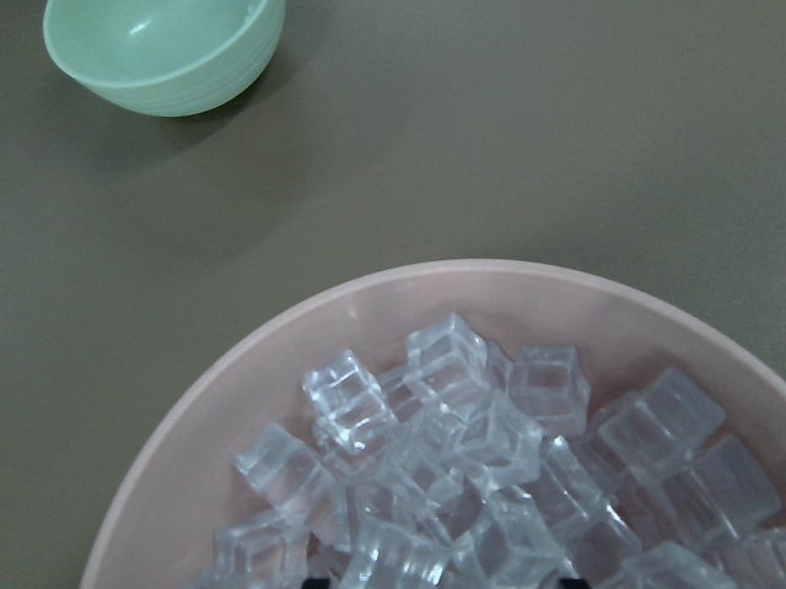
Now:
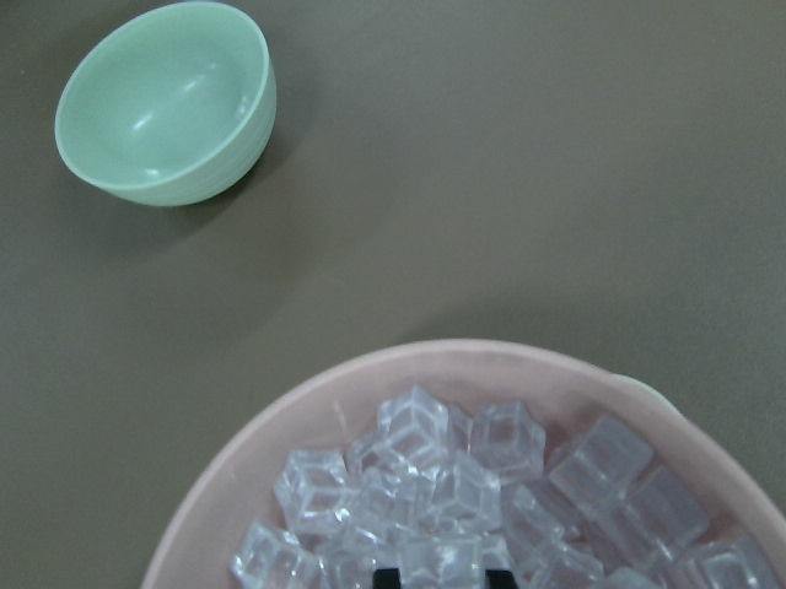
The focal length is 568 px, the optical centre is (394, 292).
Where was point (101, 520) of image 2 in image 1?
[66, 438]
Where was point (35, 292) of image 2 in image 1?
[13, 201]
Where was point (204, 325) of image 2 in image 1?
[190, 245]
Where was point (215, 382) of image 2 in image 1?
[198, 303]
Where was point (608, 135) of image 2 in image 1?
[636, 73]
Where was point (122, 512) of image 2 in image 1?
[89, 431]
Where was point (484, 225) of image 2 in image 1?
[497, 158]
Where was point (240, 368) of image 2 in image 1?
[225, 291]
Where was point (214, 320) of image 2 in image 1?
[201, 240]
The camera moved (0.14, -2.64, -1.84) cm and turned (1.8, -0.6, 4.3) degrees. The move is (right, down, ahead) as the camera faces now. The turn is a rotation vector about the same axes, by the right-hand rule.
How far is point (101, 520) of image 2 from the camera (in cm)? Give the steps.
In image 1: (66, 438)
Lens distortion: small
Corrected for the turn = (66, 438) rotated by (-1.8, 0.6, -4.3) degrees = (83, 480)
Disparity in y = 480 − 520 = -40 px
Pixels from centre = 480 − 292 = 188 px
Depth = (focal length × move down − pixels from centre × move ahead) / disparity = (568 × (-2.64) − 188 × (-1.84)) / (-40) = (-1499.52 − (-345.92)) / (-40) = -1153.6 / (-40) = 28.8 cm
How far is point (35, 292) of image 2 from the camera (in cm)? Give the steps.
In image 1: (13, 201)
Lens distortion: small
Corrected for the turn = (13, 201) rotated by (-1.8, 0.6, -4.3) degrees = (18, 248)
Disparity in y = 248 − 292 = -44 px
Pixels from centre = 248 − 292 = -44 px
Depth = (focal length × move down − pixels from centre × move ahead) / disparity = (568 × (-2.64) − (-44) × (-1.84)) / (-44) = (-1499.52 − 80.96) / (-44) = -1580.48 / (-44) = 35.9 cm
